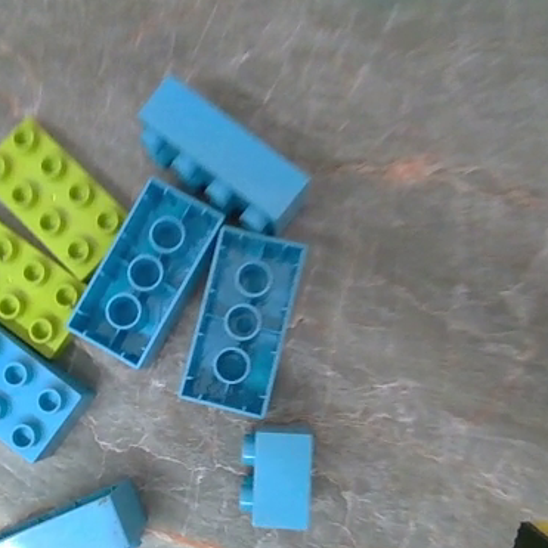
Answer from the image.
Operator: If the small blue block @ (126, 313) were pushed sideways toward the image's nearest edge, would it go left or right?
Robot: Left
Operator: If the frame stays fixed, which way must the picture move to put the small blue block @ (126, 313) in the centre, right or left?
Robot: Right
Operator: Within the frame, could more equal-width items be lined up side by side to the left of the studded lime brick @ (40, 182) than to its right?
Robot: No
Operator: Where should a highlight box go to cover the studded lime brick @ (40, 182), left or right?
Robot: Left
